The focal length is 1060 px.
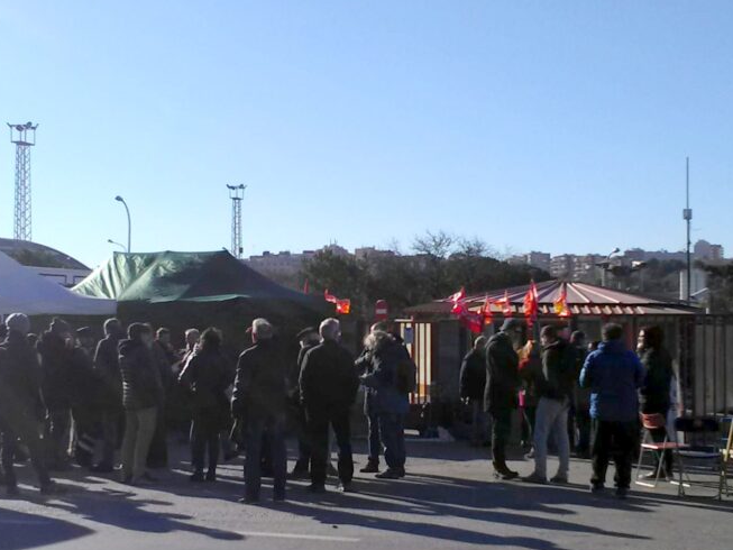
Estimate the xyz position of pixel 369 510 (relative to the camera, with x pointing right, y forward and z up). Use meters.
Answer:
(0.03, 10.28, -2.29)

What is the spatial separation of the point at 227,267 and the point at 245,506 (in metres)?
9.46

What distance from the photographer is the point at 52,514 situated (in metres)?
9.91

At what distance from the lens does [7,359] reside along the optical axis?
10.8 meters

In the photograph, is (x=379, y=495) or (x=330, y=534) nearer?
(x=330, y=534)

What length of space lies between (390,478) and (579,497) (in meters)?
2.32

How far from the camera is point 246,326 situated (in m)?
18.0

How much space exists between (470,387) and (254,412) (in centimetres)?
363

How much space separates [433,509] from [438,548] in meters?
1.86

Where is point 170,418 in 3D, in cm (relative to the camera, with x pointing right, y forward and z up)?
(-300, 1610, -219)

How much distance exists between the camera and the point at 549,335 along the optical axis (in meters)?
12.2

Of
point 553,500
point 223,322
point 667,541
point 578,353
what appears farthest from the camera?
point 223,322

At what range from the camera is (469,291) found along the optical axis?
3965 cm

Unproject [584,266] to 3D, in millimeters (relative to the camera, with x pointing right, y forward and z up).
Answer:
(13848, 67209, 534)

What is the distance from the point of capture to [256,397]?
10.6 meters

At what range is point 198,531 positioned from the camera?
913 cm

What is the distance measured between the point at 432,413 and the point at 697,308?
205 inches

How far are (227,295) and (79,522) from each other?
901 centimetres

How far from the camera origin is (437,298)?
41.0 m

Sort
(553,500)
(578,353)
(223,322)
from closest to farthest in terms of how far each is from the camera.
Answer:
(553,500) < (578,353) < (223,322)

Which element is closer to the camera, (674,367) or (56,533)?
(56,533)

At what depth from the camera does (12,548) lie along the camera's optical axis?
329 inches

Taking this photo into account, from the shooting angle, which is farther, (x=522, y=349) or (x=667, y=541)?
(x=522, y=349)
